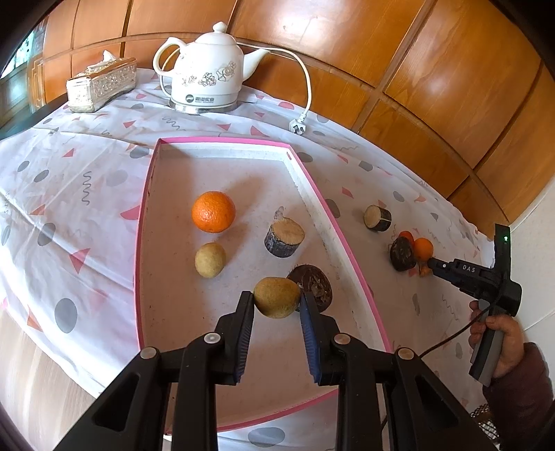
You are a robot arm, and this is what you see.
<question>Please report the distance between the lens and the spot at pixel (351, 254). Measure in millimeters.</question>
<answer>It's roughly 203 mm from the lens.</answer>
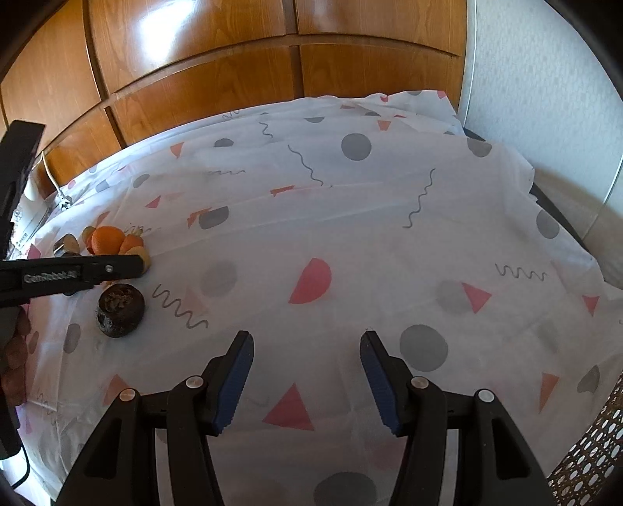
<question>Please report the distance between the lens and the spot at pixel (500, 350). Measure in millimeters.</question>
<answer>It's roughly 112 mm from the lens.</answer>
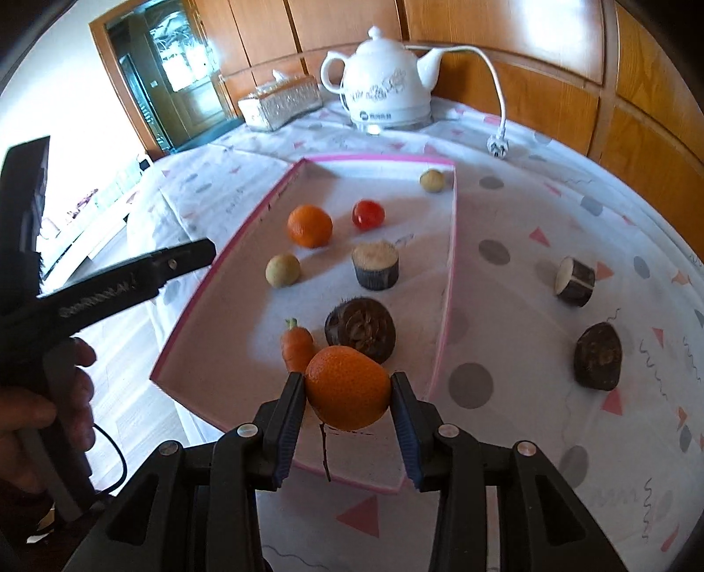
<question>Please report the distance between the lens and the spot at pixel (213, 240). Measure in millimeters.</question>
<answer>It's roughly 288 mm from the lens.</answer>
